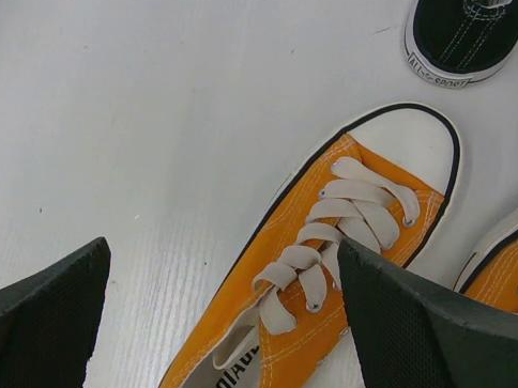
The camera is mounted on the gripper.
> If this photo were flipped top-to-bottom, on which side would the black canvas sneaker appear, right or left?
right
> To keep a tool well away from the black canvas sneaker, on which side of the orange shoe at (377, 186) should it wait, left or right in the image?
left
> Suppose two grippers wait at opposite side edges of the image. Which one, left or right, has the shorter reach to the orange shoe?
right
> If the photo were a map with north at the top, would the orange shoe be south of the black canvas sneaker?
yes
